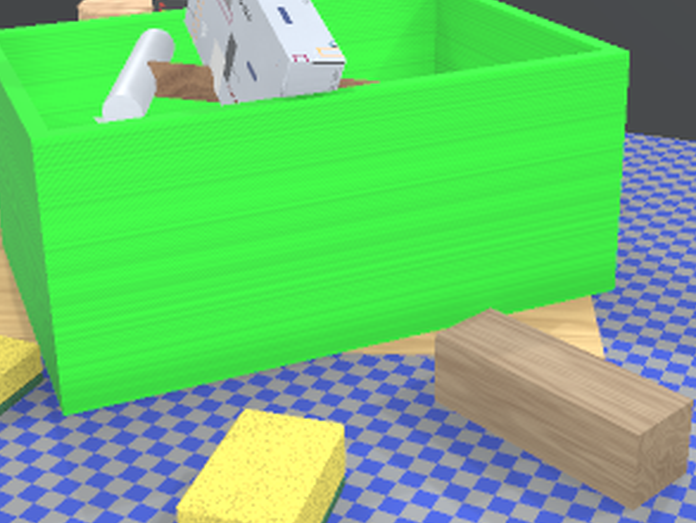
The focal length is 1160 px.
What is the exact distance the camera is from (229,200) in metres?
0.670

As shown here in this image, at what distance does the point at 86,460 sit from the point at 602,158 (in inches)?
14.81

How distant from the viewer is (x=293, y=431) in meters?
0.604

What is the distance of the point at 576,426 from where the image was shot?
61.5 centimetres

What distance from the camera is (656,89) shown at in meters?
1.194

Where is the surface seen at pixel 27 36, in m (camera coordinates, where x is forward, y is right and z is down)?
(0.831, -0.234, -0.163)

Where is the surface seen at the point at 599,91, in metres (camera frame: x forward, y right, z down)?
(0.745, 0.162, -0.109)

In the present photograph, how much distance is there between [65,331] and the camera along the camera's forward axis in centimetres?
66.2

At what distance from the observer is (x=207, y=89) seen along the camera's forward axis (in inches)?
30.54

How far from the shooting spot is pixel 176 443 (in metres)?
0.661

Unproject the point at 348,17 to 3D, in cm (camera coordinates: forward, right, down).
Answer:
(92.6, 0.0, -19.7)

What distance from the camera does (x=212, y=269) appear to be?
0.684m

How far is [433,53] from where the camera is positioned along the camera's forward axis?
0.971 meters
